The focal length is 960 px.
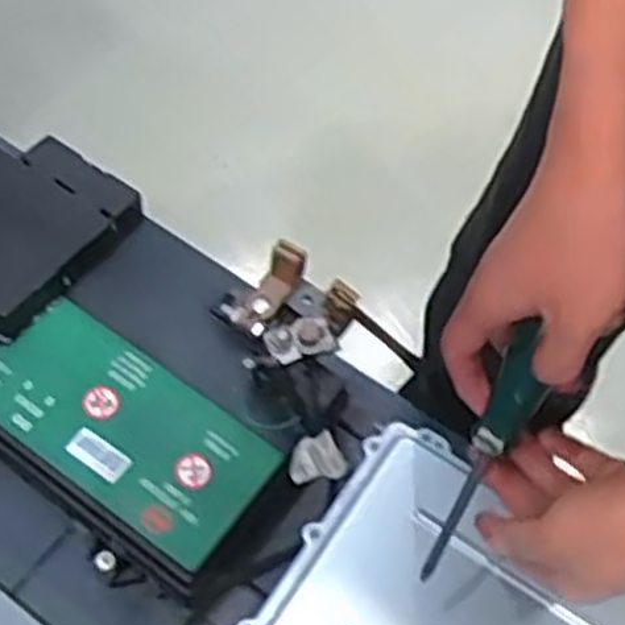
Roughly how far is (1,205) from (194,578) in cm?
30.4

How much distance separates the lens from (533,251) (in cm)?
40.3

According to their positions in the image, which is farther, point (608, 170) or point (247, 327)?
point (247, 327)

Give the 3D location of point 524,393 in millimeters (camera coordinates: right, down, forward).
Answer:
(98, 37, 451)

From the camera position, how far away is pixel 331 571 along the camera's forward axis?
0.60 m

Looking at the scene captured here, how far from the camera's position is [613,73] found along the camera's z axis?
14.54 inches

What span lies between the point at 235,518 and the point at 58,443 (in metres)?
0.13

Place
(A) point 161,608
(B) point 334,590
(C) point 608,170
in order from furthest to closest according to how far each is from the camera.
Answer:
(A) point 161,608 > (B) point 334,590 > (C) point 608,170

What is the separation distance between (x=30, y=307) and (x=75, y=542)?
0.17m

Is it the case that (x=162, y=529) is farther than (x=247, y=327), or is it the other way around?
(x=247, y=327)

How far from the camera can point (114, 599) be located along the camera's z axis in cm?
66.1

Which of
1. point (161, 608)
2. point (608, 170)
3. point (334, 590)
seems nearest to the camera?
point (608, 170)

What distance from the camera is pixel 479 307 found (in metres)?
0.43

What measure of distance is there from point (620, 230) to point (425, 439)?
1.008 feet

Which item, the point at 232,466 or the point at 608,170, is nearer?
the point at 608,170

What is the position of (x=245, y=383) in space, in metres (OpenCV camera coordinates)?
(-0.048, 0.050, 0.687)

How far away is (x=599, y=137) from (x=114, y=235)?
1.429 ft

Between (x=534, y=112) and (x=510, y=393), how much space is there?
24.0cm

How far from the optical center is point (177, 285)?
0.73 metres

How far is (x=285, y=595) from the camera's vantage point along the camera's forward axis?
1.974ft

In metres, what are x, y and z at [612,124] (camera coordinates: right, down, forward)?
(0.116, -0.073, 0.376)

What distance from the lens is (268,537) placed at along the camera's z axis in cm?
67.6

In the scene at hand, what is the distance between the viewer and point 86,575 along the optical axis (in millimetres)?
675
